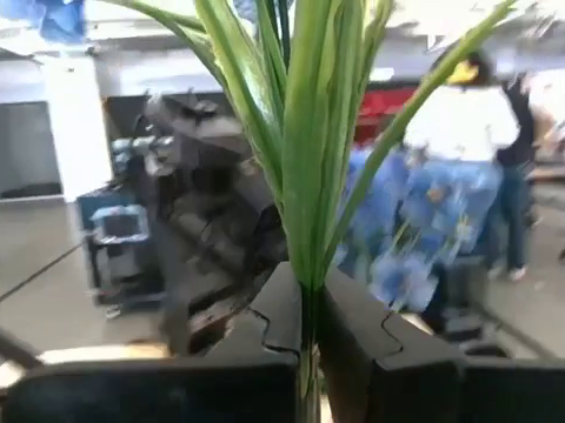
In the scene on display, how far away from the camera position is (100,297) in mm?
2645

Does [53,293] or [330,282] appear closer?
[330,282]

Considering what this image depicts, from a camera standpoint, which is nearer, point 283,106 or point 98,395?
point 98,395

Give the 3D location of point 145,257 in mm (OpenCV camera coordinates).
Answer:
(-974, 329, 2652)

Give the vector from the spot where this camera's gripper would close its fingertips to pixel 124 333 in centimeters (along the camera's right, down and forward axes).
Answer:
(-99.6, 74.0, 221.0)

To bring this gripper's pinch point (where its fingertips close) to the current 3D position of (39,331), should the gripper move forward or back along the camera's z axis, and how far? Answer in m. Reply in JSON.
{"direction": "forward", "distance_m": 2.262}

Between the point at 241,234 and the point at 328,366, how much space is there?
0.231 metres

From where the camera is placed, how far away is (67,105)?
180.89 inches

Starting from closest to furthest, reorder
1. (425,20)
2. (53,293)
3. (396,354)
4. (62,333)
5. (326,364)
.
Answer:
(396,354), (326,364), (62,333), (53,293), (425,20)

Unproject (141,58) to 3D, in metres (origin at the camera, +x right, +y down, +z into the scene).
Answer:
(-1.740, -1.896, 4.611)

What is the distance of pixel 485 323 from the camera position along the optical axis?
7.145 feet

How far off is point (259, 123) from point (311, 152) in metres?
0.016

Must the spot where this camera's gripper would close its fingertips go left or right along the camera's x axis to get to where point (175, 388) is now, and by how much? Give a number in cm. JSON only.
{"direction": "left", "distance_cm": 1.7}

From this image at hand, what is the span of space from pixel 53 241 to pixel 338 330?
5.003 metres

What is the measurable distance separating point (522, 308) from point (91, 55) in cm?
510.3

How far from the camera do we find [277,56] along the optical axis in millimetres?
90

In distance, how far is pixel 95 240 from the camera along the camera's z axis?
2491mm

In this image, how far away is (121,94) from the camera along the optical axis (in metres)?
4.630

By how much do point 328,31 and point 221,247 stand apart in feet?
0.806

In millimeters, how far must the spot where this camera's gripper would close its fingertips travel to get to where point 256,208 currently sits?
199

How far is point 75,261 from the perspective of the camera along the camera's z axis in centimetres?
361.8

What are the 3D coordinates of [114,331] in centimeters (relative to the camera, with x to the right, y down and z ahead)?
(-105.0, 75.4, 232.5)

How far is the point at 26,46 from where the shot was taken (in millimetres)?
4356

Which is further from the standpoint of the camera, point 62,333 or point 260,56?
point 62,333

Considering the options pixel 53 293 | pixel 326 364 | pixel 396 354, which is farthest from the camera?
pixel 53 293

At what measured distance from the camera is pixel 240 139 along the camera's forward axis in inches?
12.58

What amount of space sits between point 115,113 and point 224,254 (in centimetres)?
472.4
